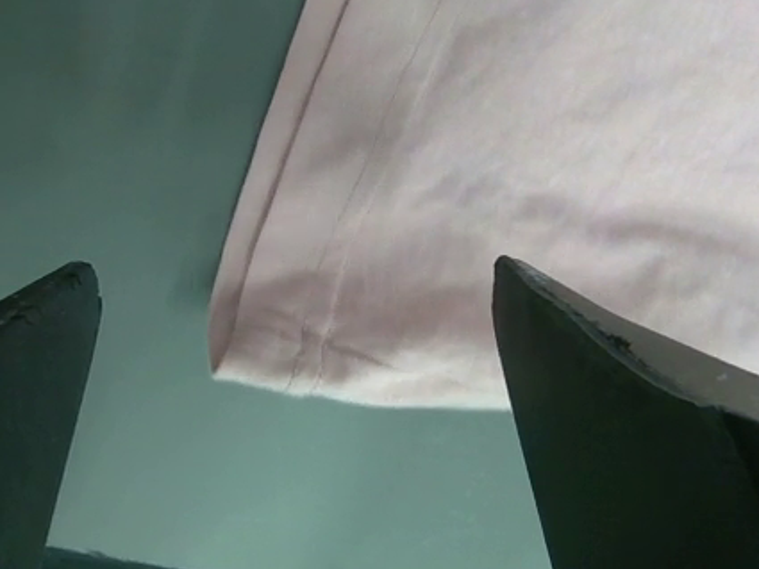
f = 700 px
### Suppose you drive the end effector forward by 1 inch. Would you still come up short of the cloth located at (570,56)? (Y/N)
Y

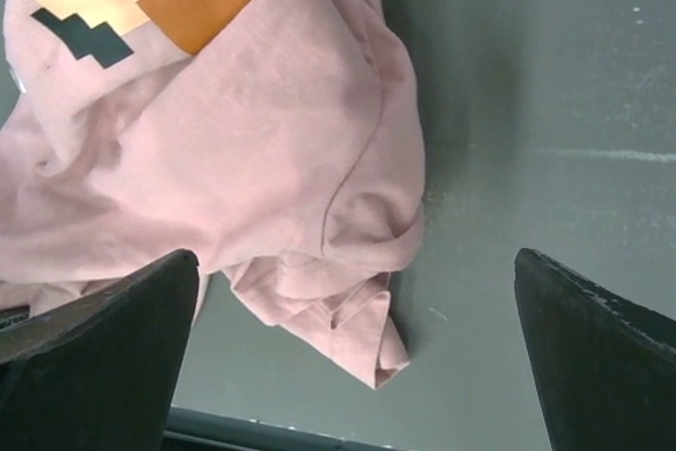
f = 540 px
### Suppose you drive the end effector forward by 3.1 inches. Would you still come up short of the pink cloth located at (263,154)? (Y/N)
N

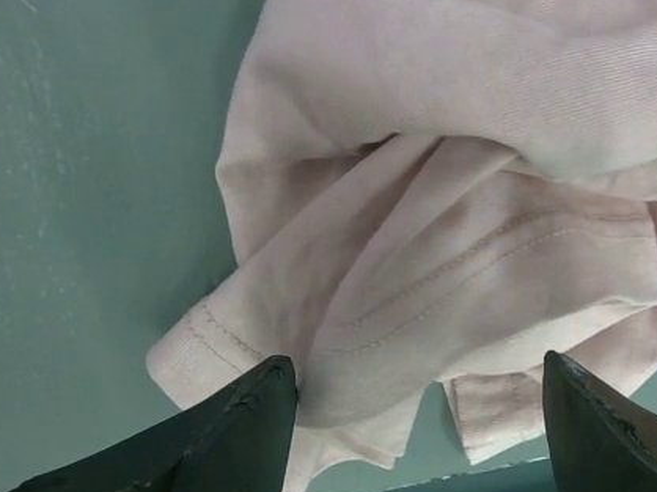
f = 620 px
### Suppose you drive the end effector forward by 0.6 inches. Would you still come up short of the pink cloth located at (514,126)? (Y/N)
Y

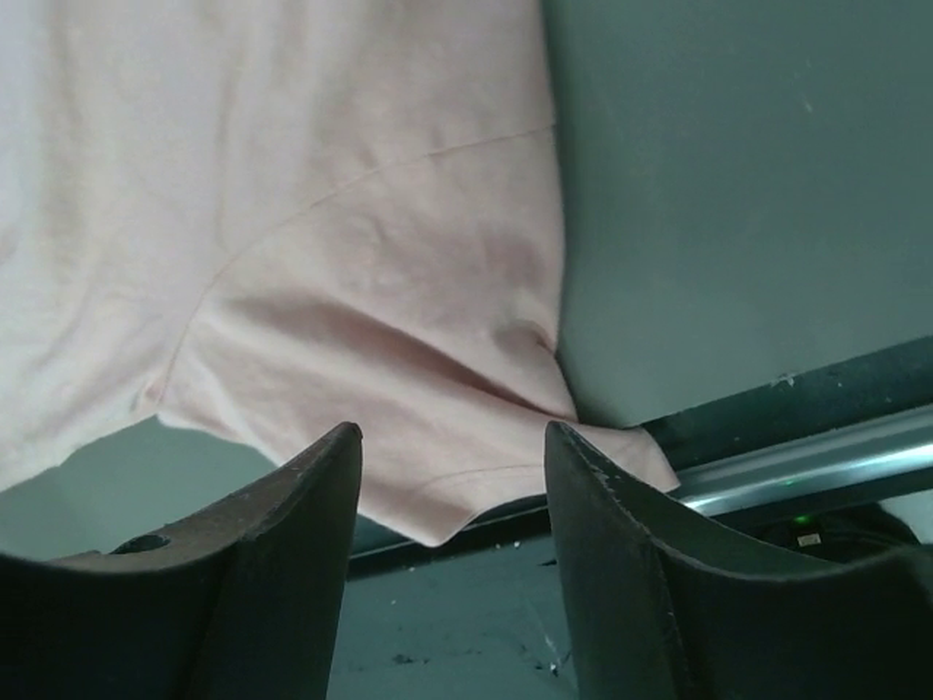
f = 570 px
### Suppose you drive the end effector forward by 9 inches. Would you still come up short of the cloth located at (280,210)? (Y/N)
N

